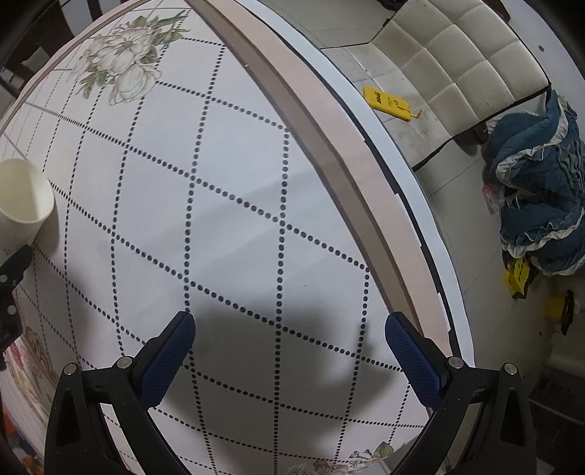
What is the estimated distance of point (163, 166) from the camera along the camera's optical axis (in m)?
0.121

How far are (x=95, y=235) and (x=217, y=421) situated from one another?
6.22 inches

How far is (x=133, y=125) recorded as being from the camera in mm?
118

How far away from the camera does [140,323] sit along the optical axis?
11.4 cm

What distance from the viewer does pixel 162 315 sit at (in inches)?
4.61

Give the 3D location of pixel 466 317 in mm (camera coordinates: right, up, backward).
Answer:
(158, -70, -150)

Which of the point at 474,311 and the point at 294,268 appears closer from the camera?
the point at 294,268

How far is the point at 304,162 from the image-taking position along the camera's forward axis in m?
0.135

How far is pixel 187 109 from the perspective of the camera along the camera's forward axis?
124mm

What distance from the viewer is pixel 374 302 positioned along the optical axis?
0.138 m

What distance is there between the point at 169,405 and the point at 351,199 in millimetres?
194

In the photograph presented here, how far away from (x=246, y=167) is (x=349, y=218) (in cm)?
7.0

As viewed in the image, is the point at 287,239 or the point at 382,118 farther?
the point at 382,118

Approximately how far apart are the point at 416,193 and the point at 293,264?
0.102 meters

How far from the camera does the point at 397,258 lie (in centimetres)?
13.9

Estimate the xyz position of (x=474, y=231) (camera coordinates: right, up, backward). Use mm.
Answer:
(1065, 52, -1015)

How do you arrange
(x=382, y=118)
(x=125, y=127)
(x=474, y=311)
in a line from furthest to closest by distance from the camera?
(x=474, y=311)
(x=382, y=118)
(x=125, y=127)

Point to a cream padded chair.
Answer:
[458,61]
